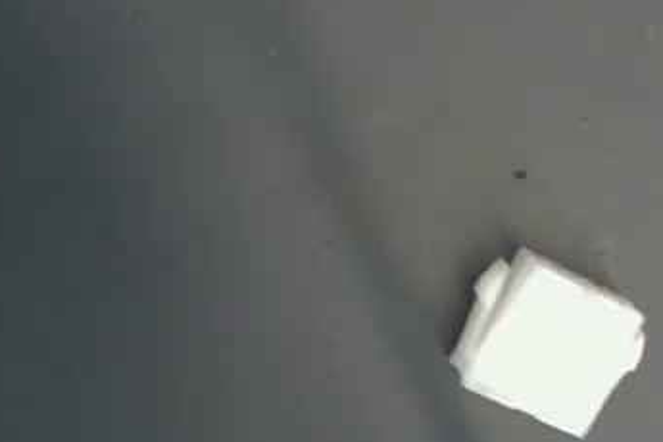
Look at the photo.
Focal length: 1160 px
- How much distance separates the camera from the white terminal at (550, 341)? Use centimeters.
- 19.4 centimetres
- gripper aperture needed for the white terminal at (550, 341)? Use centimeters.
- 2.9 centimetres
